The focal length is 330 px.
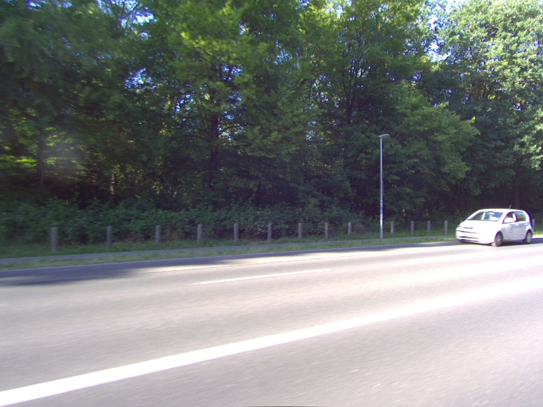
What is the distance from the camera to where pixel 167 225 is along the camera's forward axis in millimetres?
14279

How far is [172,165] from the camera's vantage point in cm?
1699

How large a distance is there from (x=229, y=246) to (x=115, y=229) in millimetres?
5360

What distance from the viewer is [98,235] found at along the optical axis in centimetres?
1331

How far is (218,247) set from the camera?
1160cm

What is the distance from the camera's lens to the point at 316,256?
937 cm

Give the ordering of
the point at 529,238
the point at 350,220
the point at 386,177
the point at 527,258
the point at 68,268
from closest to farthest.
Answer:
the point at 68,268 → the point at 527,258 → the point at 529,238 → the point at 350,220 → the point at 386,177

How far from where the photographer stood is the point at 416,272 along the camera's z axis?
23.5 ft

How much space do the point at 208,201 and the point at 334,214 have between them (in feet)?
23.5

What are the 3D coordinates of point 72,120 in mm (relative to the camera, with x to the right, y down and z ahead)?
(-7452, -3006, 12913)

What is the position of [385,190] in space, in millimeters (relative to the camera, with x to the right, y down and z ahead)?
(7209, -762, 20766)

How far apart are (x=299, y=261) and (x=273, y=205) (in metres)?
8.88

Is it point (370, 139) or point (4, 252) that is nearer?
point (4, 252)

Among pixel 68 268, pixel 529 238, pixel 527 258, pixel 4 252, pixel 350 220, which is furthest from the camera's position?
pixel 350 220

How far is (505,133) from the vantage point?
25375 mm

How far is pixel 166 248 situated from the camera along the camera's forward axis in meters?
12.2

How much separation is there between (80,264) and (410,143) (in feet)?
60.3

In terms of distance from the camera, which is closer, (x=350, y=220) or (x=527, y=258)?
(x=527, y=258)

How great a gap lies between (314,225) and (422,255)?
320 inches

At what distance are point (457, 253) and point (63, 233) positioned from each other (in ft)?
45.1

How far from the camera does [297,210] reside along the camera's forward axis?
17922 millimetres

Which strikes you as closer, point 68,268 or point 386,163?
point 68,268

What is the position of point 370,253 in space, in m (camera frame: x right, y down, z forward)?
(2.98, 1.46, 9.92)
